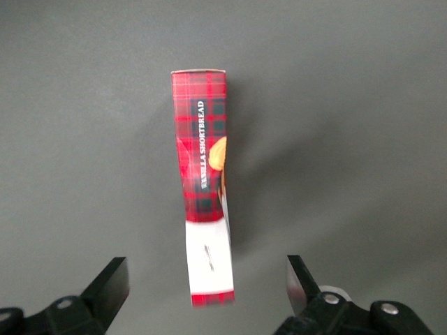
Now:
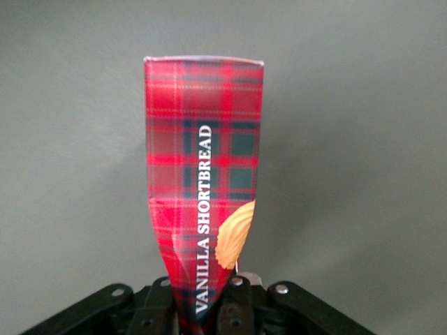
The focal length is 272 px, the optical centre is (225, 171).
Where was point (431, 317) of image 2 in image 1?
[395, 260]
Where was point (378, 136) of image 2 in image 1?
[348, 99]
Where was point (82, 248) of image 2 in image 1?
[91, 199]
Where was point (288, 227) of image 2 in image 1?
[269, 181]
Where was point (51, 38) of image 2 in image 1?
[58, 13]
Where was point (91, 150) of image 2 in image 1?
[97, 113]
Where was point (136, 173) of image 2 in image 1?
[136, 133]
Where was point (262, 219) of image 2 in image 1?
[246, 174]
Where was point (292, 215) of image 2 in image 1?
[273, 170]
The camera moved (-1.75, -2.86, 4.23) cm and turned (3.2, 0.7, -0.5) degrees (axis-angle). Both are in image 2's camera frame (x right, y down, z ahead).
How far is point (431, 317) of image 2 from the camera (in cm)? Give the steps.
Same point in image 1: (395, 260)
Lens distortion: small
Corrected for the turn = (395, 260) rotated by (-3.2, -0.7, 0.5) degrees = (393, 278)
Disparity in y = 278 - 317 = -39 px
Pixels from centre = 278 - 171 = 107 px
Depth = (focal length × move down - pixels from centre × move ahead) / disparity = (272 × (-2.86) - 107 × 4.23) / (-39) = (-777.92 - 452.61) / (-39) = -1230.53 / (-39) = 31.6 cm
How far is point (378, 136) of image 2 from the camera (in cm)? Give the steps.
Same point in image 1: (348, 99)
Lens distortion: small
Corrected for the turn = (348, 99) rotated by (-3.2, -0.7, 0.5) degrees = (343, 116)
Disparity in x = 343 - 378 = -35 px
Pixels from centre = 343 - 225 = 118 px
Depth = (focal length × move right - pixels from centre × move ahead) / disparity = (272 × (-1.75) - 118 × 4.23) / (-35) = (-476 - 499.14) / (-35) = -975.14 / (-35) = 27.9 cm
